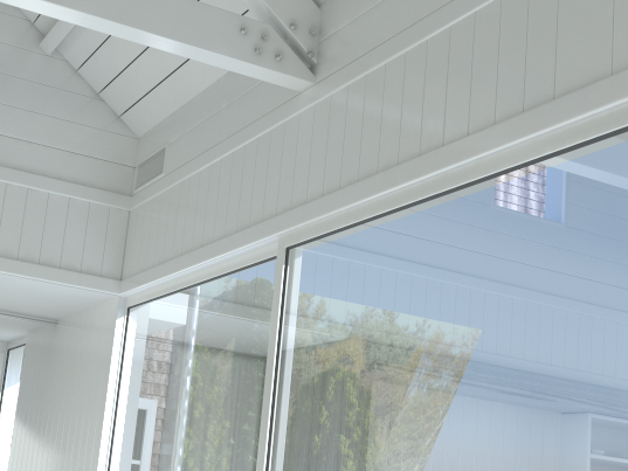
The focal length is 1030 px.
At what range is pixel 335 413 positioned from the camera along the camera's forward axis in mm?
4052

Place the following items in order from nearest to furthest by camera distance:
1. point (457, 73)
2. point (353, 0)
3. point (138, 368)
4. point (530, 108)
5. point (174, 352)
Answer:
point (530, 108) < point (457, 73) < point (353, 0) < point (174, 352) < point (138, 368)

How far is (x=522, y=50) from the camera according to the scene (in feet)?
11.5

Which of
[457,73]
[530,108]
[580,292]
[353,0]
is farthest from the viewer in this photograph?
[353,0]

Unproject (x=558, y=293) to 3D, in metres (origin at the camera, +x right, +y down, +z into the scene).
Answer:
(0.72, 0.18, 3.14)

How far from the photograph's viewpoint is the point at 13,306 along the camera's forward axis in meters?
7.20

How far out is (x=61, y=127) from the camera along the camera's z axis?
647 cm

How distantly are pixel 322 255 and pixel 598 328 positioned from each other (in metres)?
1.62

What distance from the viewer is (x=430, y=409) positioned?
11.6ft

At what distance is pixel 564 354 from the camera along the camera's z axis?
10.1 feet

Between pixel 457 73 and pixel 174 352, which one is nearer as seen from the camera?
pixel 457 73

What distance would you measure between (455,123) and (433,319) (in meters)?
0.70

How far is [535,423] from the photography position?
122 inches

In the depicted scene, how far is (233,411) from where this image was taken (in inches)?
193

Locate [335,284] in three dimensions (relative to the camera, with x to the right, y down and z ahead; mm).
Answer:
(84, 203, 4260)

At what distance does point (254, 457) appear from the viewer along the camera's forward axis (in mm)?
4634

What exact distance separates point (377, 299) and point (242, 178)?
4.80 ft

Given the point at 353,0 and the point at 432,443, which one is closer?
the point at 432,443

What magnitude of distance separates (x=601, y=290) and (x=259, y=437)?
209 centimetres

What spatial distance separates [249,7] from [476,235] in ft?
5.90

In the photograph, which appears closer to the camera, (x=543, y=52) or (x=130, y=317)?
(x=543, y=52)

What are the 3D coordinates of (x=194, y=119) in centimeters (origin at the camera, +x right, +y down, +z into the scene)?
(-69, -66, 592)

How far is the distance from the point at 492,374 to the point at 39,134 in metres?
3.98
